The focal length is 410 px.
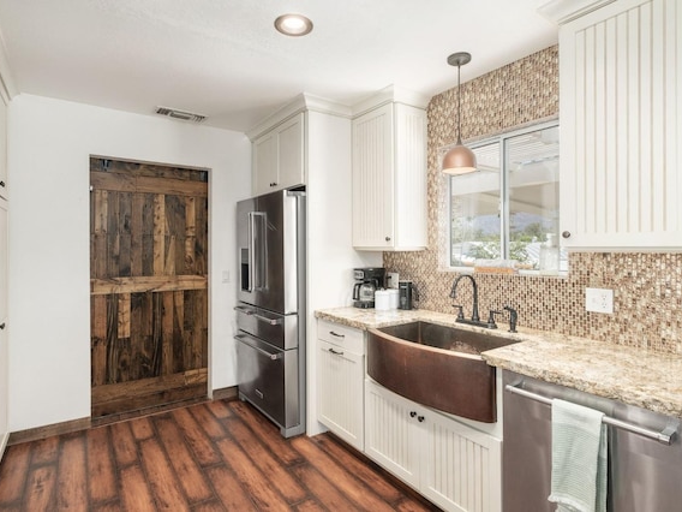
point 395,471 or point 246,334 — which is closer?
point 395,471

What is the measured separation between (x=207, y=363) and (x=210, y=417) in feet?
1.93

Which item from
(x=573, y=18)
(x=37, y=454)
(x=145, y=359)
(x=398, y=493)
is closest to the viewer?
(x=573, y=18)

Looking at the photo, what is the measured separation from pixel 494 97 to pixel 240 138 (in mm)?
2295

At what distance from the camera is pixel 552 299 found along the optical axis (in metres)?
2.26

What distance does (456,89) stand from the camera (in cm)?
281

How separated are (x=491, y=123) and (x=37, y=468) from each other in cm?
359

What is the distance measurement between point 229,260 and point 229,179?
741 millimetres

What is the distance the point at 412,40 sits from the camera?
217cm

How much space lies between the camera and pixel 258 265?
128 inches

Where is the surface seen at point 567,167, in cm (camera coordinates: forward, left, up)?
(181, -101, 39)

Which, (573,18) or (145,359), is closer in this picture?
(573,18)

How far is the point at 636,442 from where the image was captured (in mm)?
1314

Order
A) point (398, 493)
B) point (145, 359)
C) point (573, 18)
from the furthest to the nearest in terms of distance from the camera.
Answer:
point (145, 359) → point (398, 493) → point (573, 18)

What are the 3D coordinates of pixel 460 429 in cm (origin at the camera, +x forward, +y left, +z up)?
(192, -56, -82)

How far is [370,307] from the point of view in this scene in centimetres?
313

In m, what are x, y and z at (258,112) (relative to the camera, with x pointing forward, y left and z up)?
(3.32, 0.67, 1.16)

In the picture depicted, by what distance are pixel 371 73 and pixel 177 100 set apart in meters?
1.48

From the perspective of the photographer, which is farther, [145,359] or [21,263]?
[145,359]

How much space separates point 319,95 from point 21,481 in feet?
10.1

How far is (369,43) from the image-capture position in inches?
87.0

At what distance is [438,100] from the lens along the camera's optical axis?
2.94 metres

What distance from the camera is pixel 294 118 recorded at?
3.14 metres
